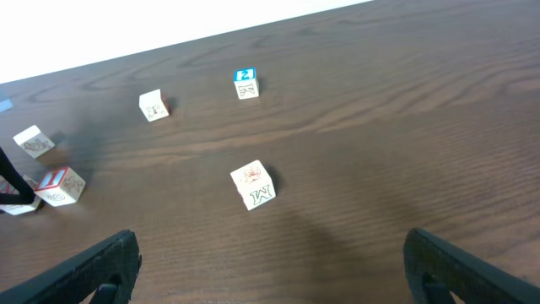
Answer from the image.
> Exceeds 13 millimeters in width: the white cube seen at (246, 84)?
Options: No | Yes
Yes
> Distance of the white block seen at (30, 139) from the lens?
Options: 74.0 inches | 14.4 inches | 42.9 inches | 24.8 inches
14.4 inches
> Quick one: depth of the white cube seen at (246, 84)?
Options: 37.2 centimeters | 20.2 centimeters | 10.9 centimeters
37.2 centimeters
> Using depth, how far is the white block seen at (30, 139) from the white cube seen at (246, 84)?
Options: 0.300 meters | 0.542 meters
0.300 meters
